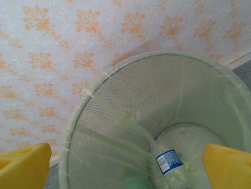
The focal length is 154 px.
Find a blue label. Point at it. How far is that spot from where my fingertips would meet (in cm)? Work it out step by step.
Where the fingertips would meet: pixel (127, 151), depth: about 9.3 cm
Blue label: pixel (169, 162), depth: about 37.0 cm
Forward = object depth - fingertip depth = 37.0 - 9.3 = 27.7 cm
Right of the fingertips: about 10.3 cm
Down from the fingertips: about 13.2 cm
Straight-line distance = sqrt(forward^2 + right^2 + down^2) = sqrt(27.7^2 + 10.3^2 + 13.2^2) = 32.4 cm
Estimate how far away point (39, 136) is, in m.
0.56
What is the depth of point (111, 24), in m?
0.33
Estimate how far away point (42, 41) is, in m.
0.32
